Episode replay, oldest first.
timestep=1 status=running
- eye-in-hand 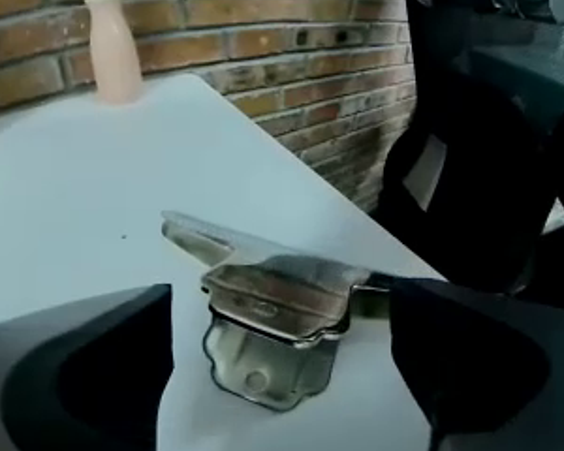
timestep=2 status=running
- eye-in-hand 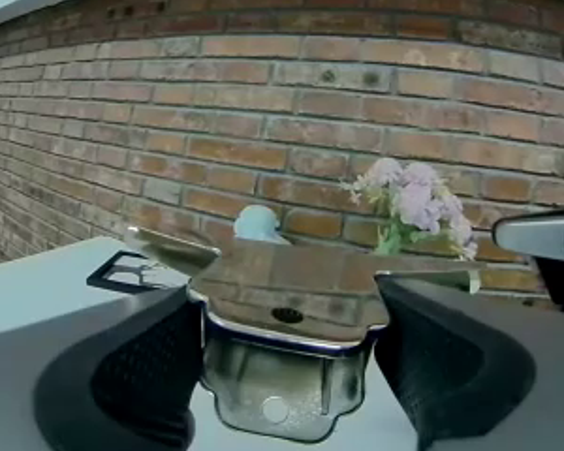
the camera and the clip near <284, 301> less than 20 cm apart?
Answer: yes
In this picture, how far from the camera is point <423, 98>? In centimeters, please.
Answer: 45.7
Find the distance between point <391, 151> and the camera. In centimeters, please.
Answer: 49.6
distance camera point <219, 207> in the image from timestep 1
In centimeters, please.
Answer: 19.1
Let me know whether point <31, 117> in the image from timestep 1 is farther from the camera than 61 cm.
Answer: no
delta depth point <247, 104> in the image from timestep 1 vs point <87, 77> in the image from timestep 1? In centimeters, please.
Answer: 17.6
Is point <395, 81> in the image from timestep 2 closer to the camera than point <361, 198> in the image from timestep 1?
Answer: yes
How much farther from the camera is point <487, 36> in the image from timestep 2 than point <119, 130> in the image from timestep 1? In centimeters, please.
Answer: 13.4
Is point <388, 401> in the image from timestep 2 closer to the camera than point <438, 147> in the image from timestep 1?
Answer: yes
